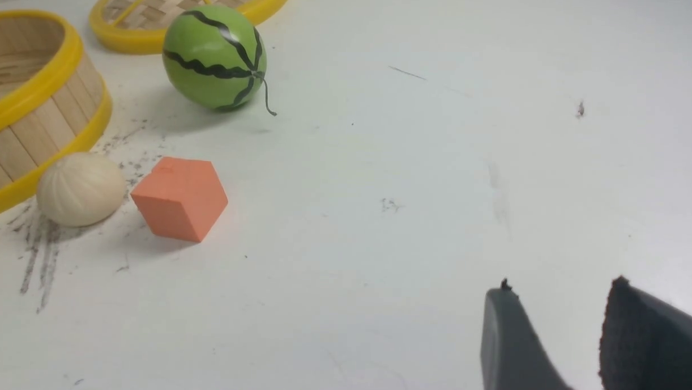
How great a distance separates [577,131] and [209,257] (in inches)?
9.79

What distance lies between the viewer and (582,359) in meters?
0.228

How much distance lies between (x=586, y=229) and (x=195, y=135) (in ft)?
0.931

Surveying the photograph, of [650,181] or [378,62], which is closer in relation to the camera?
[650,181]

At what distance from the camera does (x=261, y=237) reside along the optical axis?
0.312 m

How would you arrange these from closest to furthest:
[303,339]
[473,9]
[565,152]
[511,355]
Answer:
[511,355] → [303,339] → [565,152] → [473,9]

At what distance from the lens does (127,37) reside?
0.514 m

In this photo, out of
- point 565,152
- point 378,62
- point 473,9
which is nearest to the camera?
point 565,152

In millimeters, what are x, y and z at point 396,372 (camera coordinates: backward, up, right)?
(-237, -82, 23)

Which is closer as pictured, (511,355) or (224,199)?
(511,355)

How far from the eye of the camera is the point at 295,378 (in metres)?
0.242

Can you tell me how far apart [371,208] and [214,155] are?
0.134 meters

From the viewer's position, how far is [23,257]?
33.1 centimetres

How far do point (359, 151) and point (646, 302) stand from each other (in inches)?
10.60

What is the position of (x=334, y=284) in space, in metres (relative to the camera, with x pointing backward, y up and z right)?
(-0.278, -0.049, -0.006)

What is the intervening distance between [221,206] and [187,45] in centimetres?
12.3

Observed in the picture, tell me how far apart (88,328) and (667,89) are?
1.309 feet

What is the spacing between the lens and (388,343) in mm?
248

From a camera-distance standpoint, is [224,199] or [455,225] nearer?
[455,225]

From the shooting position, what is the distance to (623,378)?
9.8cm

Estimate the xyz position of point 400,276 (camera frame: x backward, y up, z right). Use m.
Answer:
(-0.276, -0.044, 0.029)

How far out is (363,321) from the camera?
25.9 cm

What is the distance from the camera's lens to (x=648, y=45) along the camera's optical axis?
398 millimetres
